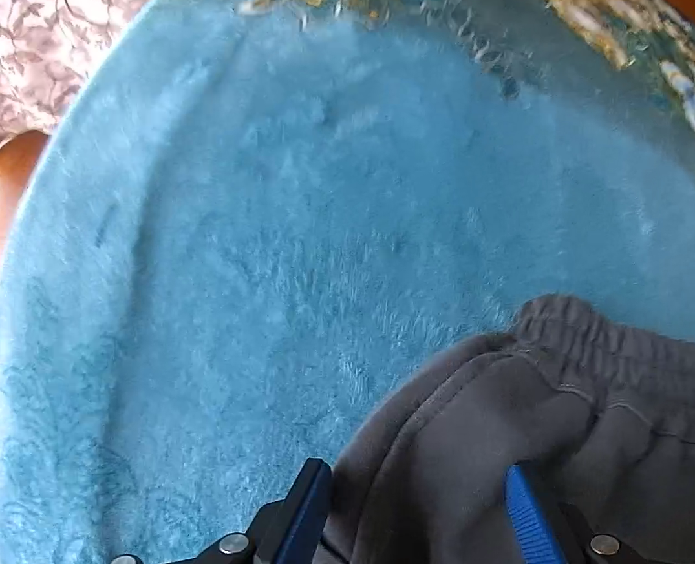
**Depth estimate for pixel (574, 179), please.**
20.5 cm

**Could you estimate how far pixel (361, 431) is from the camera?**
12.7 cm

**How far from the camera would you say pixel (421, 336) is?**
16.0 cm

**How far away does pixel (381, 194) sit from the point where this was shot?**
17.6 cm

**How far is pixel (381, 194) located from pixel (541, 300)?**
8.8 cm

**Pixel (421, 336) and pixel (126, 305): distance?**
12.3 cm

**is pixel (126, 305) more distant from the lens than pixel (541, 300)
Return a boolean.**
false

